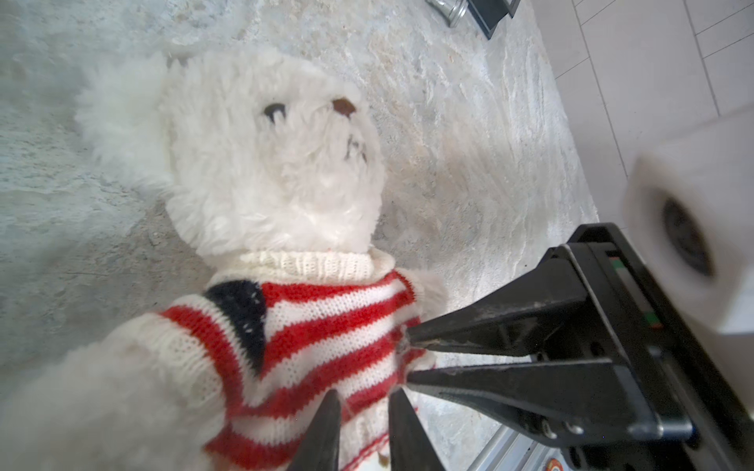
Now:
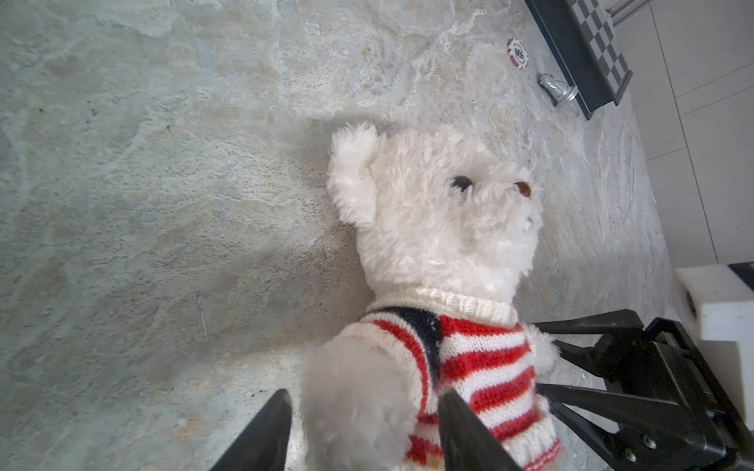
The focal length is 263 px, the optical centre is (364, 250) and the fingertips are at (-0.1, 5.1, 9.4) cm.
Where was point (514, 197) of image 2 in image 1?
[326, 117]
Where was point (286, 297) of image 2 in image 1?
[96, 307]
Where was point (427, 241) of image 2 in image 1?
[238, 193]
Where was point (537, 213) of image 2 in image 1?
[361, 133]
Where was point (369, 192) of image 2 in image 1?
[152, 141]
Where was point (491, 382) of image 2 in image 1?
[340, 351]
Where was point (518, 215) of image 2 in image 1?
[333, 139]
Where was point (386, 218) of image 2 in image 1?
[183, 172]
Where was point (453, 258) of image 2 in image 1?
[275, 209]
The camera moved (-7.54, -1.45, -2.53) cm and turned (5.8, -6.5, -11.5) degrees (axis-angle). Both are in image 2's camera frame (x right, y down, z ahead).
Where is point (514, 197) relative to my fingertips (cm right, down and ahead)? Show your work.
Match in image 1: (326, 117)
Lens distortion: small
With the camera's turn undone = (326, 117) rotated by (-5.8, 6.5, 11.5) degrees = (380, 148)
Shift in x = 380 − 514 = -134 px
Pixels from centre = 380 − 364 = 16 px
Depth = (focal length × move right − pixels from centre × move ahead) / shift = (263 × (-7.54) − 16 × (-2.53)) / (-134) = (-1983.02 − (-40.48)) / (-134) = -1942.54 / (-134) = 14.5 cm
Right of the camera ≈ 8.3 cm
Down from the camera ≈ -2.7 cm
Offset = (right, down, depth) − fingertips = (8.3, -2.7, 14.5) − (-0.1, 5.1, 9.4) = (8.4, -7.8, 5.1) cm
Would closing now pinch that exact spot? no
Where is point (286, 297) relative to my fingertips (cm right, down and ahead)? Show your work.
Match in image 1: (96, 307)
Lens distortion: small
With the camera's turn undone = (96, 307) rotated by (-5.8, 6.5, 11.5) degrees = (139, 280)
Shift in x = 139 − 286 = -147 px
Pixels from centre = 139 − 364 = -225 px
Depth = (focal length × move right − pixels from centre × move ahead) / shift = (263 × (-7.54) − (-225) × (-2.53)) / (-147) = (-1983.02 − 569.25) / (-147) = -2552.27 / (-147) = 17.4 cm
Right of the camera ≈ -5.1 cm
Down from the camera ≈ 2.9 cm
Offset = (right, down, depth) − fingertips = (-5.1, 2.9, 17.4) − (-0.1, 5.1, 9.4) = (-5.0, -2.2, 8.0) cm
Would closing now pinch that exact spot? no
